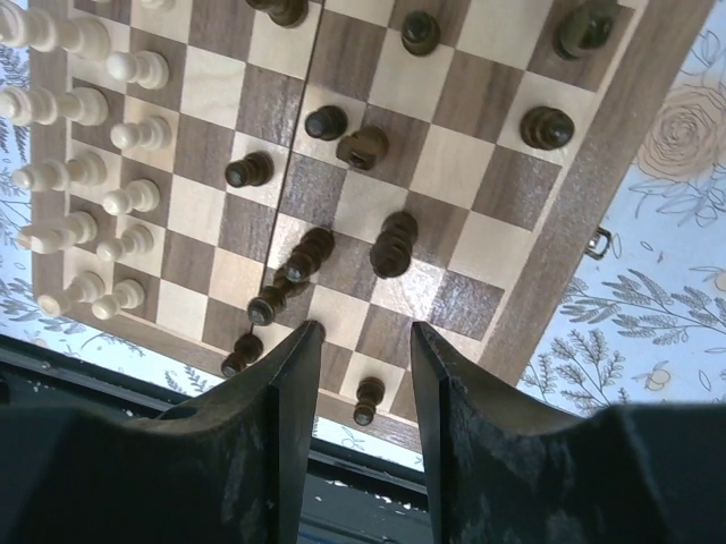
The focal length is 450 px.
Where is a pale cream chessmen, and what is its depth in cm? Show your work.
Pixel: (127, 295)
Endpoints: (92, 310), (142, 288)
Size in pixels = √((142 - 92)² + (310 - 288)²) = 55 px
Actual size ≈ 2.8 cm
Depth = focal length · actual size / size in pixels = 450 · 2.8 / 55 = 22.9 cm
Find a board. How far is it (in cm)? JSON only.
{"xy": [507, 212], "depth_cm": 20.1}
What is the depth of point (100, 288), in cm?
25.6
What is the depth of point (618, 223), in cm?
21.6
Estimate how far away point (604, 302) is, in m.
0.231
